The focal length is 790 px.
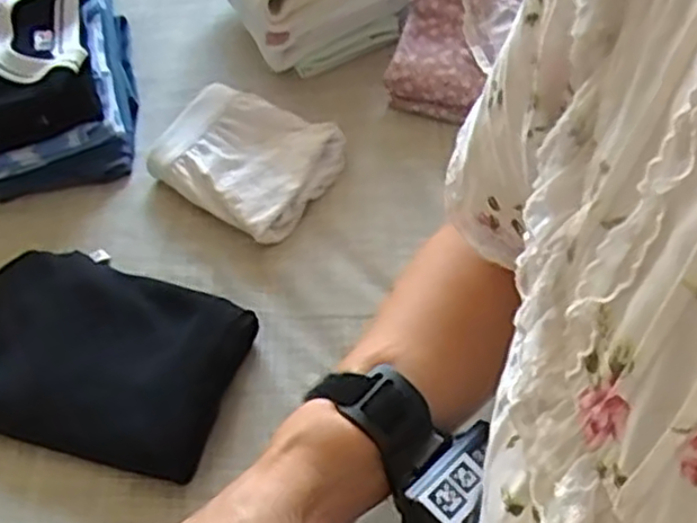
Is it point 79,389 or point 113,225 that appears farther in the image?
point 113,225

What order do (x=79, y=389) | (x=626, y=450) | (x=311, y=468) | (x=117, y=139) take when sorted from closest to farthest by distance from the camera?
(x=626, y=450)
(x=311, y=468)
(x=79, y=389)
(x=117, y=139)

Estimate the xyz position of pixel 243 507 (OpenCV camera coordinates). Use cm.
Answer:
(-4.5, 10.6, 34.3)

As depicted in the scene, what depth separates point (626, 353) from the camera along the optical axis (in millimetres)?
233

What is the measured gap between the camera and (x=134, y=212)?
30.01 inches

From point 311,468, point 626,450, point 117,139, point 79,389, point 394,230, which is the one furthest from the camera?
point 117,139

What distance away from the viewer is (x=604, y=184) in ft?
0.819

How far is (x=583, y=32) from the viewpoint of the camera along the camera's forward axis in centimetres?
26.9

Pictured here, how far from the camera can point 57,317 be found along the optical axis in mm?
662

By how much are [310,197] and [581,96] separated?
0.480m

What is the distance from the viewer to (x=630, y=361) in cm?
23.2

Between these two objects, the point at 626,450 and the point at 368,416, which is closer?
the point at 626,450

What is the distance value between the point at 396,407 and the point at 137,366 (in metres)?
0.314

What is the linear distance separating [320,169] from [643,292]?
1.748 feet

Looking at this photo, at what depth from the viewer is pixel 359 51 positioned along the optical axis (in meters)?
0.863

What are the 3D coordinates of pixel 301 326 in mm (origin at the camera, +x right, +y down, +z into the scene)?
(-40, 55, 672)

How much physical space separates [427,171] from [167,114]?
29.1cm

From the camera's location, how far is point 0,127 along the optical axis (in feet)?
2.457

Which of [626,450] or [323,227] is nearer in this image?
[626,450]

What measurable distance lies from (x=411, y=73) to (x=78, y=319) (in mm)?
385

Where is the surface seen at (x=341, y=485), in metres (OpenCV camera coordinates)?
(-0.003, 0.106, 0.371)

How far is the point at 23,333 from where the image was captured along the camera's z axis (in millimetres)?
665

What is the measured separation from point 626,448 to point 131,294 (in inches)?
20.29
